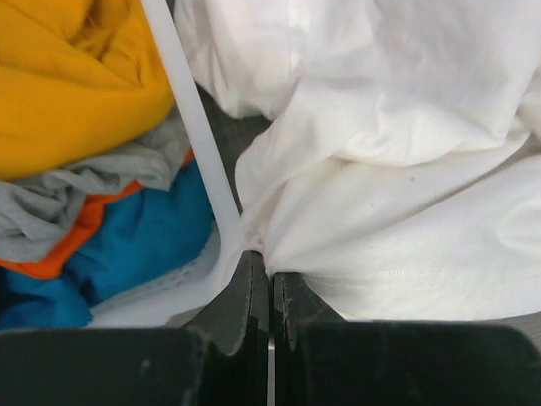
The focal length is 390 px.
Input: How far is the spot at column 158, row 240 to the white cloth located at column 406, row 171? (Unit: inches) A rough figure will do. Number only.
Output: 6
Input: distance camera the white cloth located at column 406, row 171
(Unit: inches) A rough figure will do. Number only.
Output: 6
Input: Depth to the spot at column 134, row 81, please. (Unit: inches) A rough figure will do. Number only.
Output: 9
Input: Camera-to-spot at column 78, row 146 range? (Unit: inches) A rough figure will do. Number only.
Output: 8
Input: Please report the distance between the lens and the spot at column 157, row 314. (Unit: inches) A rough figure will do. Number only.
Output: 9
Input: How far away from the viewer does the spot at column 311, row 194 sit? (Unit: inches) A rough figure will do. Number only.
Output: 6
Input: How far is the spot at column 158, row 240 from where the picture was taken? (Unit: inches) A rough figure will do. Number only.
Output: 9
